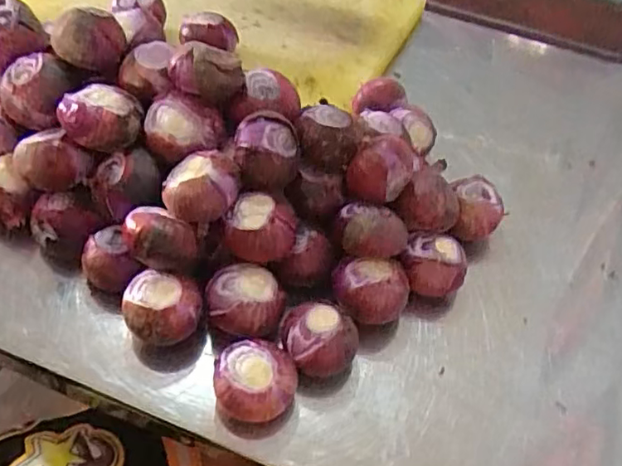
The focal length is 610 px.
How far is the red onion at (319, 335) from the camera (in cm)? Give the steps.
Endpoints: (280, 340), (358, 340)
Real size: about 5.4 cm
Size in pixels = 358 - 280 = 78 px
Distance = focal length * real size / size in pixels = 610 * 5.4 / 78 = 42.2 cm
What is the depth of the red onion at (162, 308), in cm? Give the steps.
Endpoints: (121, 308), (202, 308)
Real size: about 5.7 cm
Size in pixels = 202 - 121 = 81 px
Distance = focal length * real size / size in pixels = 610 * 5.7 / 81 = 42.9 cm
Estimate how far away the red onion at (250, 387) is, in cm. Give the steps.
Endpoints: (213, 382), (297, 382)
Real size: about 5.5 cm
Size in pixels = 297 - 213 = 84 px
Distance = focal length * real size / size in pixels = 610 * 5.5 / 84 = 39.9 cm
